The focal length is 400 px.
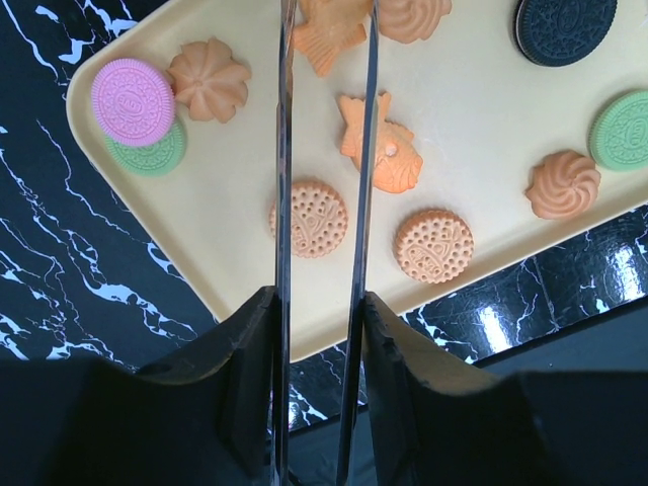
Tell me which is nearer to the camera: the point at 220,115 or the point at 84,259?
the point at 220,115

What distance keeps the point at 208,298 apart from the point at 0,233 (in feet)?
0.466

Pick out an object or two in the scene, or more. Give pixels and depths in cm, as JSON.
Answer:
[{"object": "cookies", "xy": [433, 245], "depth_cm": 24.4}, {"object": "fish-shaped cookie", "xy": [329, 30], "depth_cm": 19.6}]

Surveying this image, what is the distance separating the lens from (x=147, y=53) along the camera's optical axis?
0.685ft

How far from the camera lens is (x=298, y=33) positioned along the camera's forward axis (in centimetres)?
19.8

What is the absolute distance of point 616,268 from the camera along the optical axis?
0.267m

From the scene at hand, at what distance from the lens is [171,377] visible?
0.214 feet

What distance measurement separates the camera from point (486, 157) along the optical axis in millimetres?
232

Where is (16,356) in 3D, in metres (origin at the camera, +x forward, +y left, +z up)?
(0.299, 0.236, -0.084)

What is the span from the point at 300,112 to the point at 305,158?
0.026 m

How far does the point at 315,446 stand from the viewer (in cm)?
33.4

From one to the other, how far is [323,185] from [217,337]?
0.154 m

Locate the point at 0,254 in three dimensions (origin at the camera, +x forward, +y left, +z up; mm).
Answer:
(263, 219, -5)

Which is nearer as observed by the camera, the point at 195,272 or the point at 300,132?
the point at 300,132

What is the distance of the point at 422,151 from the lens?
231mm

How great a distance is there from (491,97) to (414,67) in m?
0.047

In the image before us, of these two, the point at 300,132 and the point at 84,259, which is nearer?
the point at 300,132

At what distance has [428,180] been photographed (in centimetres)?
23.8
